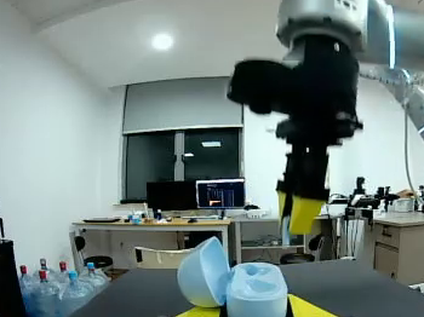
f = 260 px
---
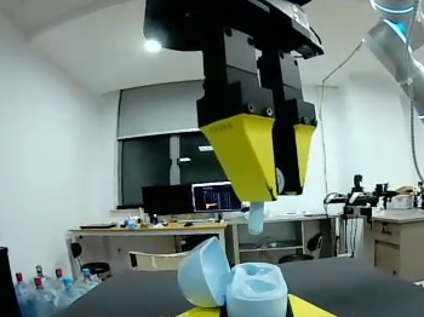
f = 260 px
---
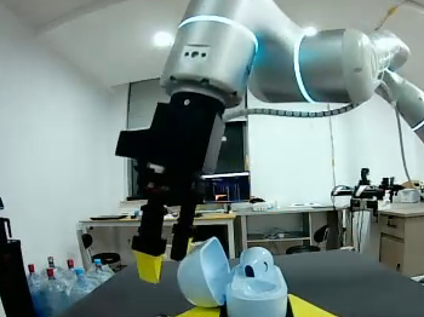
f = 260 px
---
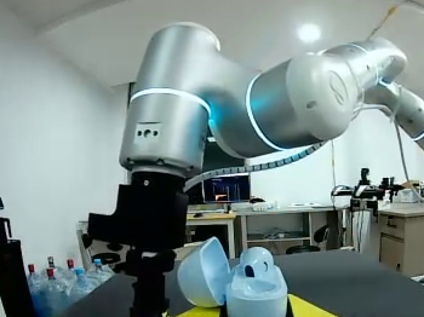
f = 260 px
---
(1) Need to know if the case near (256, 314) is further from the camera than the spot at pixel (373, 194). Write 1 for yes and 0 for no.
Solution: 0
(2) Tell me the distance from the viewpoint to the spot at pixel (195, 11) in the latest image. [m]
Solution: The estimated depth of the spot at pixel (195, 11) in the latest image from the camera is 1.94 m.
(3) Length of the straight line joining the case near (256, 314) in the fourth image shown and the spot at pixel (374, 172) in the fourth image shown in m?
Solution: The distance of the case near (256, 314) in the fourth image shown from the spot at pixel (374, 172) in the fourth image shown is about 3.20 m.
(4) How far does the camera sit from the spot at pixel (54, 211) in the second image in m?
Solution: From the lens, the spot at pixel (54, 211) in the second image is about 2.14 m away.
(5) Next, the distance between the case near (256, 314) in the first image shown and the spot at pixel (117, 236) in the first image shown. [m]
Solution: Taking depth into account, the case near (256, 314) in the first image shown and the spot at pixel (117, 236) in the first image shown are 3.10 m apart.
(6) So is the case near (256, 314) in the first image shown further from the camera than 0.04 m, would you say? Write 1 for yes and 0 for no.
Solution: 1
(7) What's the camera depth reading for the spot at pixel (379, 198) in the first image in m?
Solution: The range from the camera to the spot at pixel (379, 198) in the first image is 1.77 m.
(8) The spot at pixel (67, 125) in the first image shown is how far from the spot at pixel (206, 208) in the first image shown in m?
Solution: From the spot at pixel (206, 208) in the first image shown to the spot at pixel (67, 125) in the first image shown it is 1.80 m.
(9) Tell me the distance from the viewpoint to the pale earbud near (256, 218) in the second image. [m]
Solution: The range from the camera to the pale earbud near (256, 218) in the second image is 0.12 m.
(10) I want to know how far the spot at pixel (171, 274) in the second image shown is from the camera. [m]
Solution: The photo places the spot at pixel (171, 274) in the second image shown at a depth of 0.62 m.
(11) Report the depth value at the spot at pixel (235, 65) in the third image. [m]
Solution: Measured from the camera, the spot at pixel (235, 65) in the third image is 0.25 m away.
